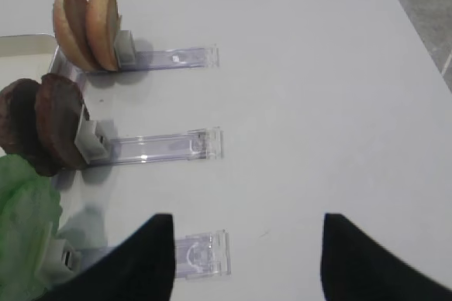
Locate the meat patties with one point.

<45, 121>

